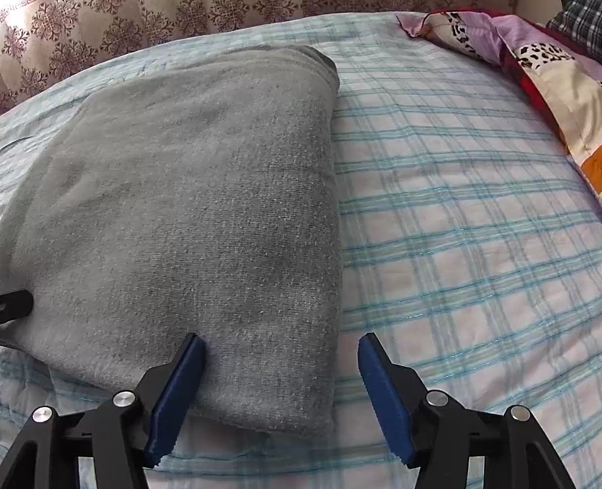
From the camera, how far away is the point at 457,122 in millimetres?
230

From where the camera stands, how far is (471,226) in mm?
167

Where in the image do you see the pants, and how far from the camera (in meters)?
(188, 208), 0.134 meters

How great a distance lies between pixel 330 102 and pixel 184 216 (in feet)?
0.40

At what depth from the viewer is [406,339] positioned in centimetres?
13.4

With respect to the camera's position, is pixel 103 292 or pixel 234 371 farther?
pixel 103 292

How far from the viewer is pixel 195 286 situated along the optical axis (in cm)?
11.4

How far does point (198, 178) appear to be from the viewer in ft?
0.47

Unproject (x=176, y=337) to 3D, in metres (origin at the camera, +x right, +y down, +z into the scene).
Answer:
(-0.048, 0.035, 0.105)

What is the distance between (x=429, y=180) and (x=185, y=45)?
1.552ft

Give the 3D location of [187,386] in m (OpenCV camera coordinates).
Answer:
(-0.036, 0.045, 0.084)

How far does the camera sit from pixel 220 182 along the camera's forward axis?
0.14 m

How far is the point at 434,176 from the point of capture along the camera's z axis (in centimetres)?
19.3

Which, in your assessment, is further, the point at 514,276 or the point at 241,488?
the point at 514,276

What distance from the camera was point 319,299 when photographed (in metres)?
0.11

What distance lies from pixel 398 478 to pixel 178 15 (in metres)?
0.90

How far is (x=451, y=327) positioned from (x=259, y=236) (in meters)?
0.10

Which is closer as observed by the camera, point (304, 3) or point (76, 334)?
point (76, 334)
